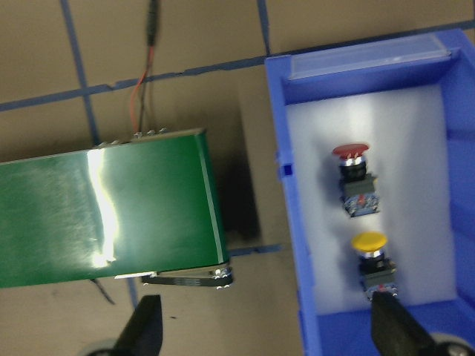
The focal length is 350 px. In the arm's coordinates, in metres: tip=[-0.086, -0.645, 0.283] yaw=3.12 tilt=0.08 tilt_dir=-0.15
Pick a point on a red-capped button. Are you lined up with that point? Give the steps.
Red-capped button: pixel (353, 150)
Going straight down, the gripper lands at: (266, 200)
Offset right in the image ≈ 0.094 m
Offset up in the image ≈ 0.063 m
Image right, in the arm's axes = (cos(yaw), sin(yaw)) = (cos(3.12), sin(3.12)) = (-1.000, 0.022)
Image up, in the arm's axes = (-sin(yaw), cos(yaw)) = (-0.022, -1.000)
Move = offset right × image right + offset up × image up = 0.094 × (-1.000, 0.022) + 0.063 × (-0.022, -1.000) = (-0.095, -0.061) m
New position = tip + move = (-0.086, -0.645) + (-0.095, -0.061) = (-0.181, -0.706) m
Length of the move = √((-0.095)² + (-0.061)²) = 0.113 m
Lined up (within 0.02 m)? 0.113 ≥ 0.02, so no
